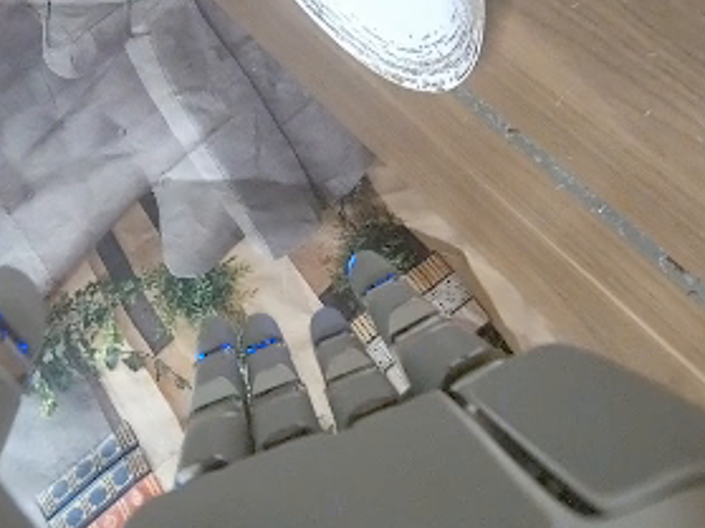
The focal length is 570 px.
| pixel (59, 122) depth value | 75 cm |
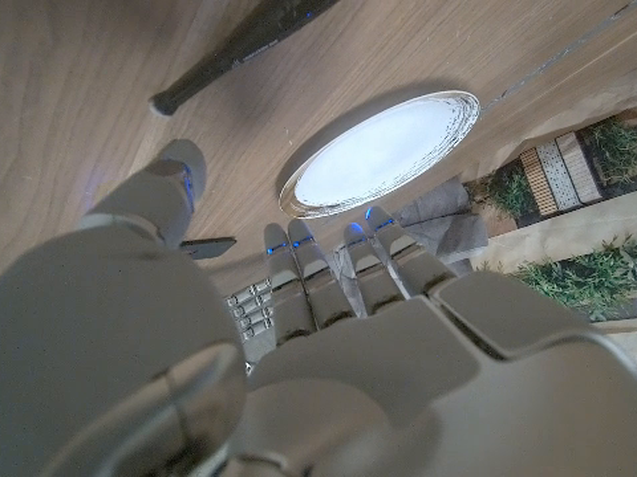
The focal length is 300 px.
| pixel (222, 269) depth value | 62 cm |
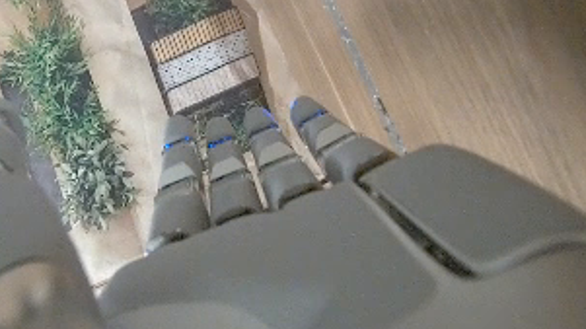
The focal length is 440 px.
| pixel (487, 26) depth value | 16 cm |
